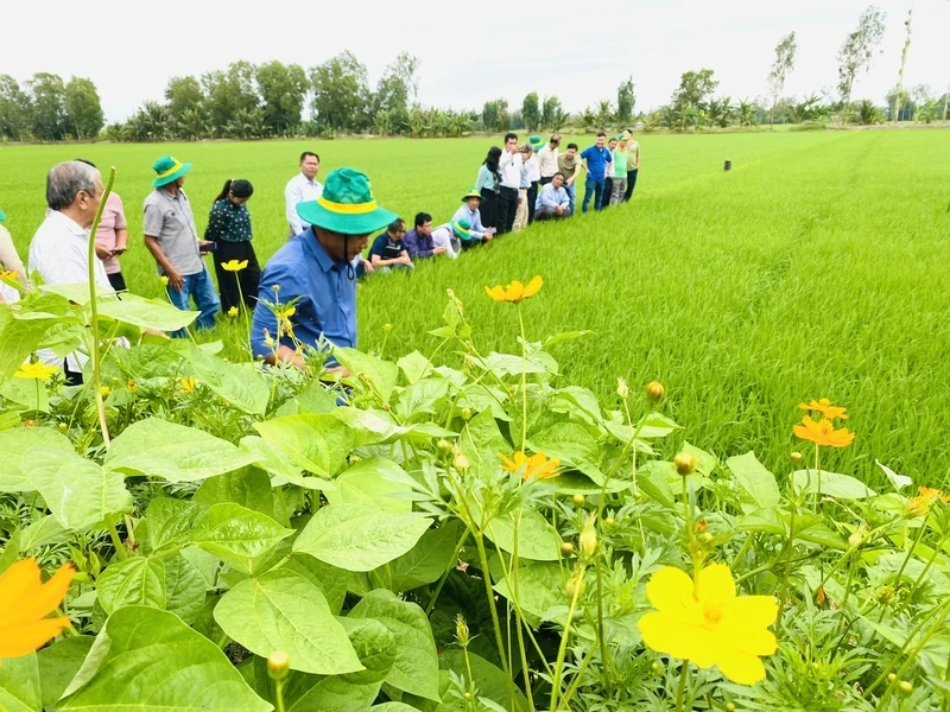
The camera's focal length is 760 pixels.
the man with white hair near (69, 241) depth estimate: 305.1 cm
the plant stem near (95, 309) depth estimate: 88.3 cm
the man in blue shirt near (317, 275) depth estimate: 256.7 cm
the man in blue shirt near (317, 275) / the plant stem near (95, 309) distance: 170.0 cm
